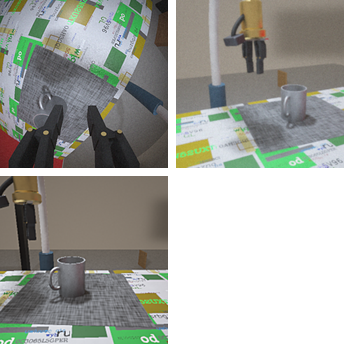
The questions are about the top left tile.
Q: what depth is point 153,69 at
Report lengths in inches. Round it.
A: 42 inches
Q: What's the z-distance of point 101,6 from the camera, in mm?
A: 191 millimeters
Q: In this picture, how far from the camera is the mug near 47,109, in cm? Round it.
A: 20 centimeters
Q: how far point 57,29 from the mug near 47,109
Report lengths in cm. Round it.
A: 24 centimeters
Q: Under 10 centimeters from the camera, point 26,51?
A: No
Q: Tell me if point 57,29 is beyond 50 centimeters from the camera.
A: No
